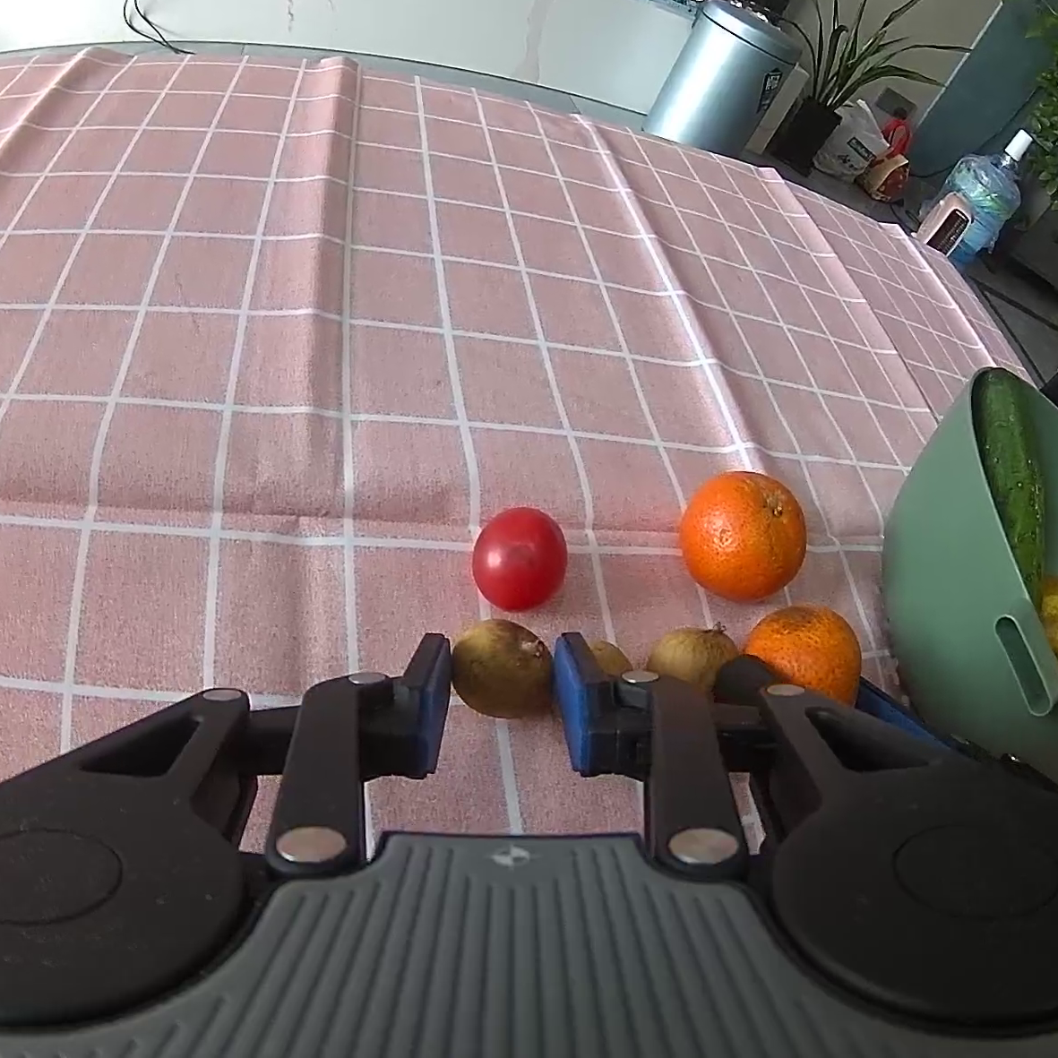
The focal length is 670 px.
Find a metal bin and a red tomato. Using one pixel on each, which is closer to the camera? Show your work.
Metal bin: pixel (722, 86), depth ≈ 122.4 cm
Red tomato: pixel (518, 557), depth ≈ 17.8 cm
Depths: 17.8 < 122.4
Closer: red tomato
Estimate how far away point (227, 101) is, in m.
0.30
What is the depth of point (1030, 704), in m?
0.14
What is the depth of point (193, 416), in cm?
18.9
